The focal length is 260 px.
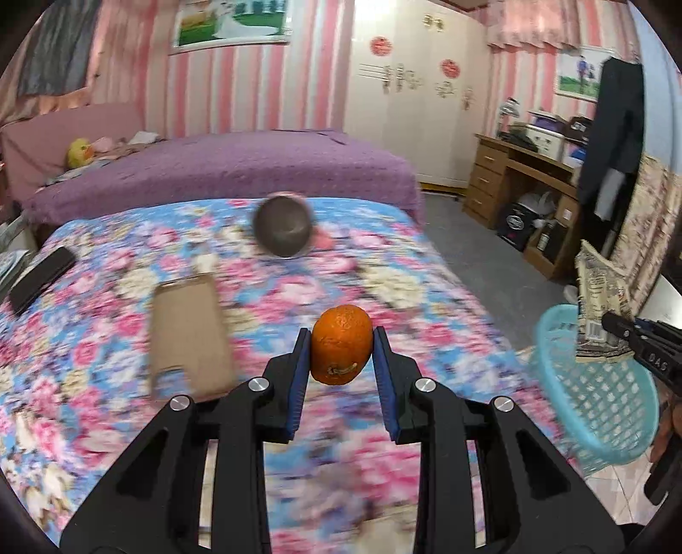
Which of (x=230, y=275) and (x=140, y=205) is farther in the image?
(x=140, y=205)

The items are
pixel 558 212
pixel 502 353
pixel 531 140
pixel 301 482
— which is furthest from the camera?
pixel 531 140

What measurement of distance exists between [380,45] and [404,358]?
2620mm

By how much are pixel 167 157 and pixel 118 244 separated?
106.7 centimetres

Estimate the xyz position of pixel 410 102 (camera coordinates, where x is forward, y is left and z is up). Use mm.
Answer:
(2051, -652, 1581)

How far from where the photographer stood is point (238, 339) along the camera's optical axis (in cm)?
20.3

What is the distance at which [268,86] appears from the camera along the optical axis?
219.8cm

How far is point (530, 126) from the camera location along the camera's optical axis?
152.4 centimetres

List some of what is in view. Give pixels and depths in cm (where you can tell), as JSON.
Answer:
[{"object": "tipped pink mug", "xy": [284, 228], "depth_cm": 33.4}, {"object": "wooden desk", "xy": [524, 183], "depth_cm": 165.5}, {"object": "floral bed", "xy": [107, 353]}, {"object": "black remote", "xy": [41, 277]}, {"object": "wrapper", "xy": [598, 311]}, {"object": "basket", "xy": [597, 408]}]

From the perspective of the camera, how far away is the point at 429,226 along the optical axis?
5.915 ft

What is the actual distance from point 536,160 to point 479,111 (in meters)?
1.209

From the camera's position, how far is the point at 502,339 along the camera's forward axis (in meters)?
0.225

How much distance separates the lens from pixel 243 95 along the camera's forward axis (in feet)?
7.171

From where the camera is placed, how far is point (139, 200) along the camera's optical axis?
2.608 ft

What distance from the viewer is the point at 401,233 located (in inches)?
15.20

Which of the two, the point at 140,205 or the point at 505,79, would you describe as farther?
the point at 505,79

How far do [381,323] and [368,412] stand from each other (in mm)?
91

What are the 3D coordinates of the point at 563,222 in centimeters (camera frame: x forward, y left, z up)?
(120.5, -140.9, 30.8)
